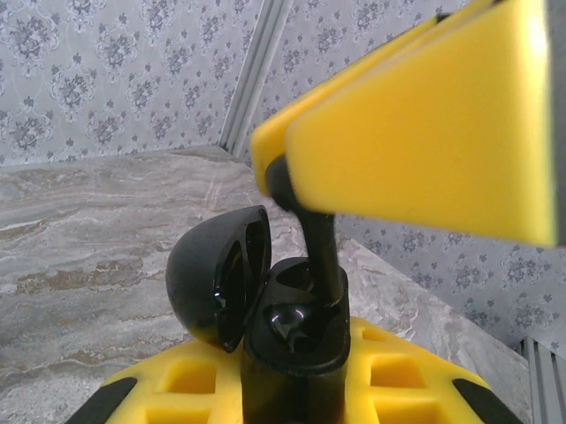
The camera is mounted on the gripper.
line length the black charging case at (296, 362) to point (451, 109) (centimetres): 4.6
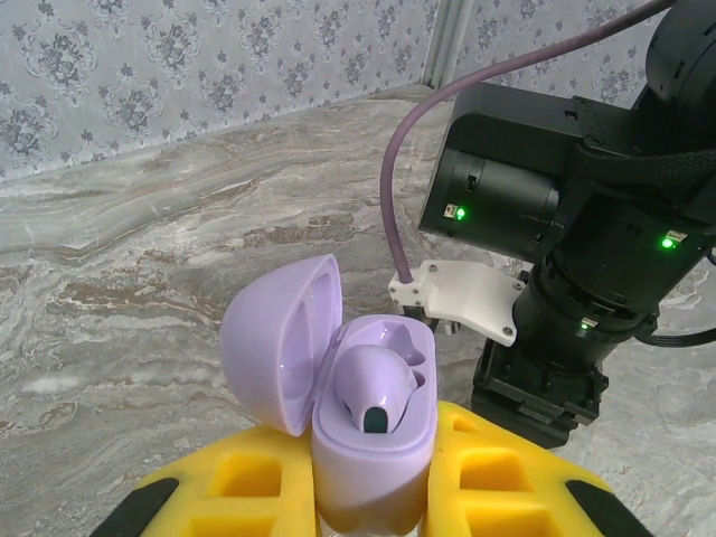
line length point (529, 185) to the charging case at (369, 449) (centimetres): 15.1
